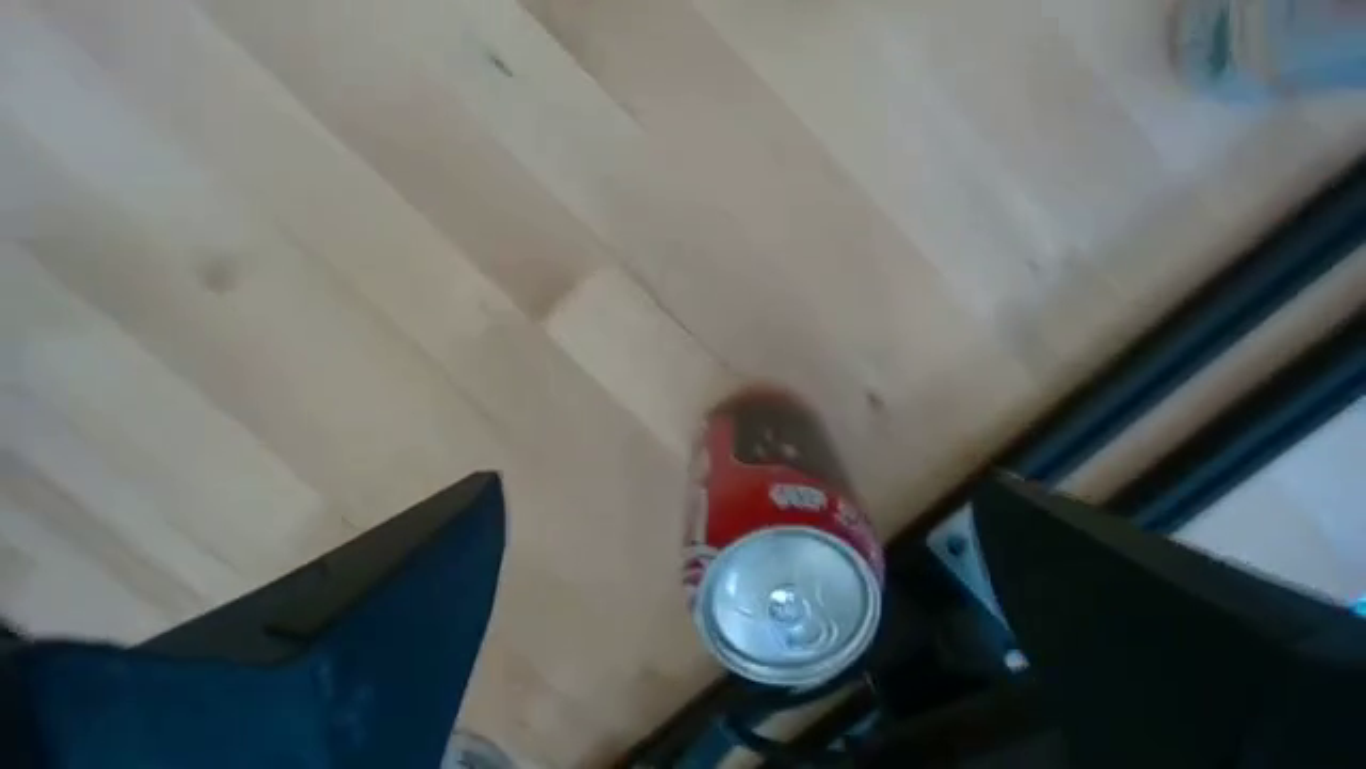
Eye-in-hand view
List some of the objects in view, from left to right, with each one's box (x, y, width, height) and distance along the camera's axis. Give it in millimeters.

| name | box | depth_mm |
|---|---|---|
| black metal rail | [615, 158, 751, 609] | 274 |
| red soda can | [683, 387, 201, 301] | 201 |

